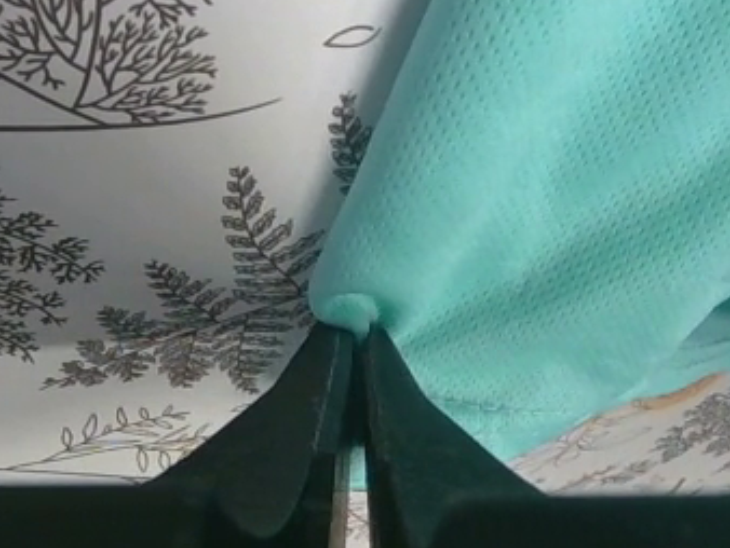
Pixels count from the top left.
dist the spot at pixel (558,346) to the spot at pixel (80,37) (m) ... 0.099
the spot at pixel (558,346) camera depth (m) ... 0.154
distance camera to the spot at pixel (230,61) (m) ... 0.101
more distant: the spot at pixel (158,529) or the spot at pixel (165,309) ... spot at pixel (165,309)
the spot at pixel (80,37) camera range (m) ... 0.091
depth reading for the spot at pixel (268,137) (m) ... 0.113
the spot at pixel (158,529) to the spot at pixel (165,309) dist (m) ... 0.104
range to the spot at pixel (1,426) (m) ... 0.145
